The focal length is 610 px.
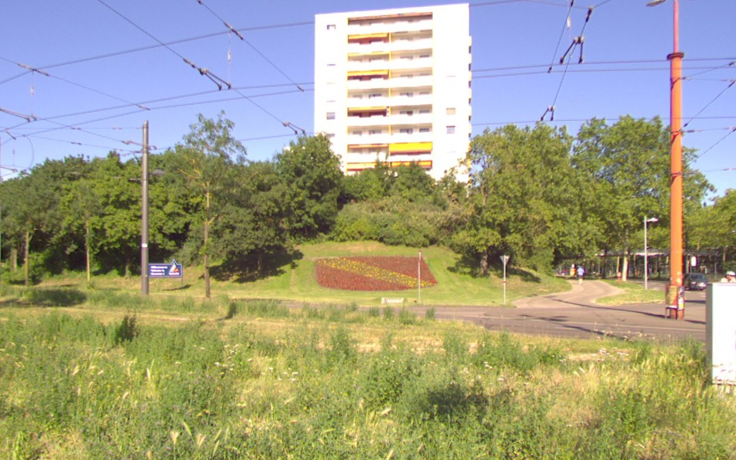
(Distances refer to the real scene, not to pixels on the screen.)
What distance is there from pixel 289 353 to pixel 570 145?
235ft

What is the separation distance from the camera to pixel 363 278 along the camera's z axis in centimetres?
4566

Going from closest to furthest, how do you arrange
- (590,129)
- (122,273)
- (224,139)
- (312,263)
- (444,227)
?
(224,139) → (312,263) → (444,227) → (122,273) → (590,129)

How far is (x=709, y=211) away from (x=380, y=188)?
45.3 metres

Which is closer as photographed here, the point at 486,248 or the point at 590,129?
the point at 486,248

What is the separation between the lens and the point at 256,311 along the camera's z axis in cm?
1959

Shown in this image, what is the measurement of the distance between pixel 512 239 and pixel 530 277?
9631 mm

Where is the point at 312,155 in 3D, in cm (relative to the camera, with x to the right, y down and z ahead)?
(-483, -619, 5265)

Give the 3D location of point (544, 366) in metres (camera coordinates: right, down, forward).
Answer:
(2.58, 1.94, 8.93)

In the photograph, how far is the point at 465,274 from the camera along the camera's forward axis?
48.2m

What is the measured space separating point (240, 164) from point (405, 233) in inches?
1177

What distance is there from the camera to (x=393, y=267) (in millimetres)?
48556

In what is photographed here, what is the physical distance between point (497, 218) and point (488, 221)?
2720 mm

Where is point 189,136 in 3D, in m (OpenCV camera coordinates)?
(-7.22, -3.66, 24.74)

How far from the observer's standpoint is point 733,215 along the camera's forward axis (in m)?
69.9

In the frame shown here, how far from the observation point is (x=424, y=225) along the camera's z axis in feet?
178

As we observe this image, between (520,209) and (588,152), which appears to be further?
(588,152)

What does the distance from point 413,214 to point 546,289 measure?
14.1m

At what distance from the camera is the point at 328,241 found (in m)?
54.7

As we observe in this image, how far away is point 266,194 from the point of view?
44.3 m

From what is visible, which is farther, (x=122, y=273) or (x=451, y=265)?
(x=122, y=273)

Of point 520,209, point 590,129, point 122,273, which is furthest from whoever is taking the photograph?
point 590,129

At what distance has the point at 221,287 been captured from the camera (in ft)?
153
